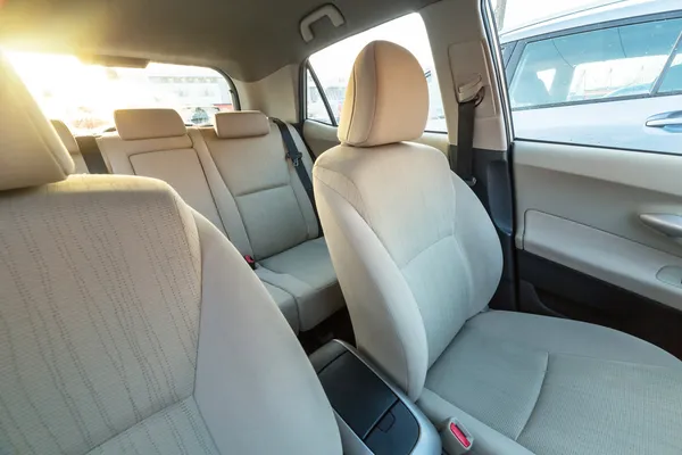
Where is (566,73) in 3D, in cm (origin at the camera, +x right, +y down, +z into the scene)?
(86, -59, 138)

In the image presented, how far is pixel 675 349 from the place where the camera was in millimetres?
1126

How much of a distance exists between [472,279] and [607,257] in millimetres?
465

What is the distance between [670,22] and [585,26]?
0.23 metres

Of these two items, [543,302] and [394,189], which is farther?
[543,302]

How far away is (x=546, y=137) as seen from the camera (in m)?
1.41

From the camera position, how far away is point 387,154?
1.07 metres

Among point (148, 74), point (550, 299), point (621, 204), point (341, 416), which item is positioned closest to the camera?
point (341, 416)

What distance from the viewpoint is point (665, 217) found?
3.57ft

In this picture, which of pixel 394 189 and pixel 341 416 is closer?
pixel 341 416

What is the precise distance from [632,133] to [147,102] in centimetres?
250

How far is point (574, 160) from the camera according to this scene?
4.13ft

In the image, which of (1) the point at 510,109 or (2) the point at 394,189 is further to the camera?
(1) the point at 510,109

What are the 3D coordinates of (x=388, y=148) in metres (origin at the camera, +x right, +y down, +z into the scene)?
(0.15, -0.24, 1.10)

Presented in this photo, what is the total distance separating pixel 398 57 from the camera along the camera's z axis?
1.02 meters

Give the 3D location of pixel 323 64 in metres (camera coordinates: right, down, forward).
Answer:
(-0.11, -1.05, 2.30)

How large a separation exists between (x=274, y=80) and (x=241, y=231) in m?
1.20

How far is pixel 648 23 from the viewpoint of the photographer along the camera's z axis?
1.18m

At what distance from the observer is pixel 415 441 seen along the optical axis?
2.44 ft

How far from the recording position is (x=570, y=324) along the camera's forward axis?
3.67ft

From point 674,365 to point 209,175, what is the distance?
195cm

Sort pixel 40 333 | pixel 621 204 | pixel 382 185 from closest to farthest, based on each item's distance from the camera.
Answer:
pixel 40 333, pixel 382 185, pixel 621 204

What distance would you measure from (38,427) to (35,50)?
2.14 meters
